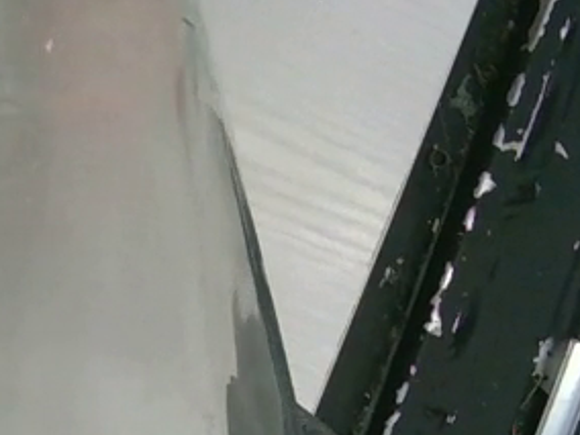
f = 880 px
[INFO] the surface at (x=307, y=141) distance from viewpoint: 303 mm
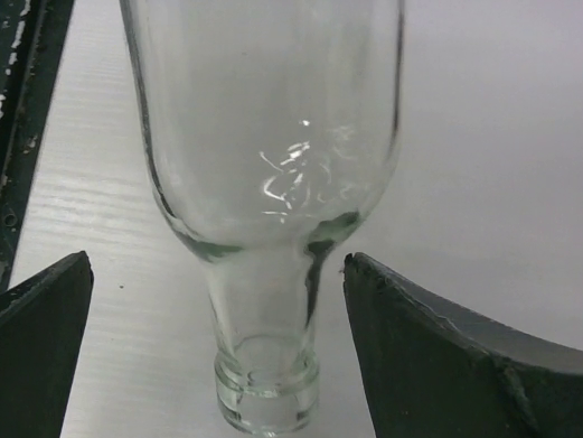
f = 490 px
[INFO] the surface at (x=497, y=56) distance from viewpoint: 288 mm
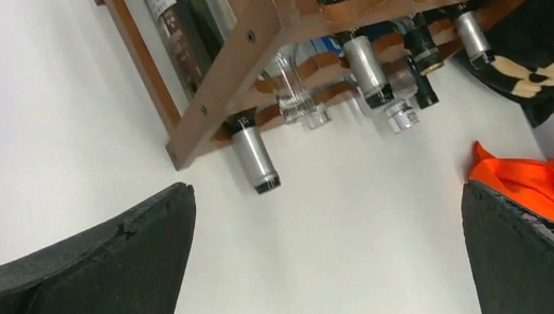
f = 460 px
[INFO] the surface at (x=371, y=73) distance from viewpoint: 435 mm
